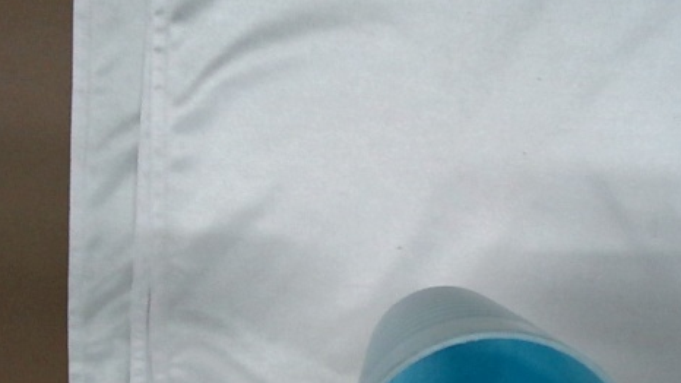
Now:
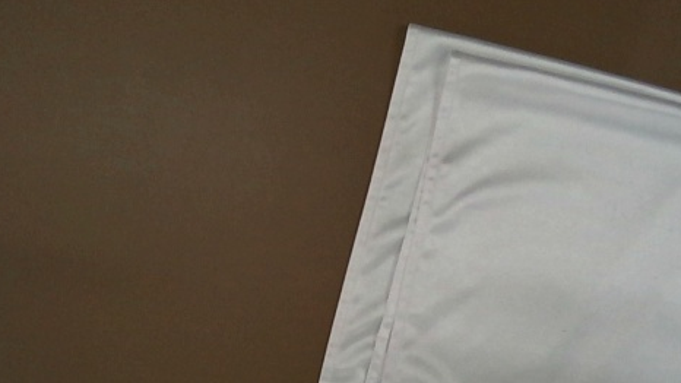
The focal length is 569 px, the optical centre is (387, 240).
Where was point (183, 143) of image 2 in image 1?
out of view
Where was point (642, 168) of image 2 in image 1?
out of view
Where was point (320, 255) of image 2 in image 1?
[24, 187]
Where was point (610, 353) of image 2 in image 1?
[471, 269]
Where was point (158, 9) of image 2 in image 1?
out of view
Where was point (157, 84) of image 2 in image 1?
out of view
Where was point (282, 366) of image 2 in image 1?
[11, 350]
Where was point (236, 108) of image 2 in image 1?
out of view
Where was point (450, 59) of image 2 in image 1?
out of view
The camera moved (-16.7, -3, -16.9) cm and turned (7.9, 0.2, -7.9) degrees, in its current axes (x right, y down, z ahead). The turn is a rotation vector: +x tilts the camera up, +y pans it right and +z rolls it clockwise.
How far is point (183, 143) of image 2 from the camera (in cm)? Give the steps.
Match in image 1: out of view, so can't triangulate
Estimated depth ≈ 51.8 cm
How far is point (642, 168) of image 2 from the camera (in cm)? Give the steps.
Match in image 1: out of view, so can't triangulate
Estimated depth ≈ 53.6 cm
